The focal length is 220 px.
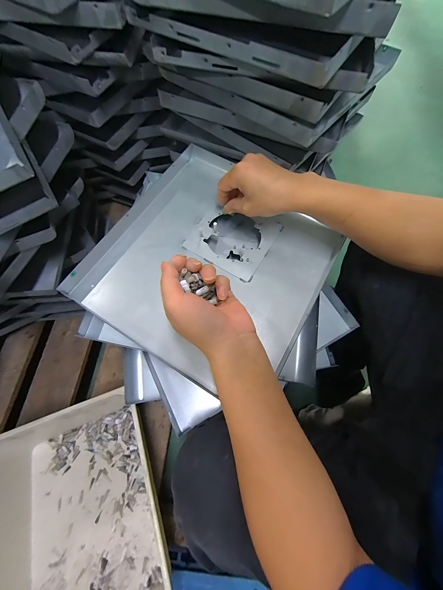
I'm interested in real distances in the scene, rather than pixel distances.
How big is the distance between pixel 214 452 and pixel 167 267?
0.684 ft

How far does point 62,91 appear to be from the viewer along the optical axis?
17.36 inches

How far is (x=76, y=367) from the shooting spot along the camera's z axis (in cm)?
56.6

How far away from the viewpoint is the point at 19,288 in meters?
0.438

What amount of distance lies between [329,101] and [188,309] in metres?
0.385

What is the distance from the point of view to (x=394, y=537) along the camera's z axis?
24.6cm

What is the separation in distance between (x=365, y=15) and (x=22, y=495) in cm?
92.1

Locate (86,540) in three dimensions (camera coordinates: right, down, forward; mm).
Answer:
(-255, 464, 415)

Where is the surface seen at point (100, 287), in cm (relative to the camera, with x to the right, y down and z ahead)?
(-18.9, -1.1, 34.3)

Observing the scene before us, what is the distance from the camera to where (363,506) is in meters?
0.269

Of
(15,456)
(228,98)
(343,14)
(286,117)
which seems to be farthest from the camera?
(15,456)

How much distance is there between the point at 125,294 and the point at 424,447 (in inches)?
18.87

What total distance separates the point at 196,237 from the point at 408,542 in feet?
1.536

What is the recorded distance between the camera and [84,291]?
1.104 ft

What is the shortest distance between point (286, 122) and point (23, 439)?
76.5cm

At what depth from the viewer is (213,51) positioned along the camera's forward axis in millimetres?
311

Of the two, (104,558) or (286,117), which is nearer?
(286,117)

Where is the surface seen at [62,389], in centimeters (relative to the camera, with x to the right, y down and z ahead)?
(-38.4, 23.0, 53.2)

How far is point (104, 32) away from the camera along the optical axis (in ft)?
1.157

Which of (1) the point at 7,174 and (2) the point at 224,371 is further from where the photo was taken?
(1) the point at 7,174

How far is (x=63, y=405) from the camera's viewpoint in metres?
0.518

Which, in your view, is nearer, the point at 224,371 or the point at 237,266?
the point at 224,371

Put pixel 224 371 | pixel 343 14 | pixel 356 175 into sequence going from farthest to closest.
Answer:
pixel 356 175, pixel 343 14, pixel 224 371
